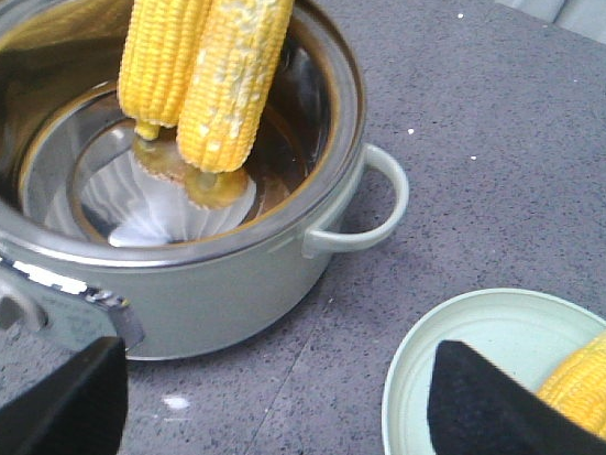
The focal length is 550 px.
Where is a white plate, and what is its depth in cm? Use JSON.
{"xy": [524, 331], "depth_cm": 37.9}
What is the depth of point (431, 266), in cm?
41.6
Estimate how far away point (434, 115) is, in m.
0.505
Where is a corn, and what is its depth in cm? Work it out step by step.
Pixel: (245, 25)
Opposite edges: (194, 68), (268, 88)
Span in the image = √((268 − 194)² + (88 − 68)²) = 77 px
True span ≈ 4.6 cm
Distance = focal length × true span / span in the image = 550 × 4.6 / 77 = 32.9 cm
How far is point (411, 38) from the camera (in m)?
0.561
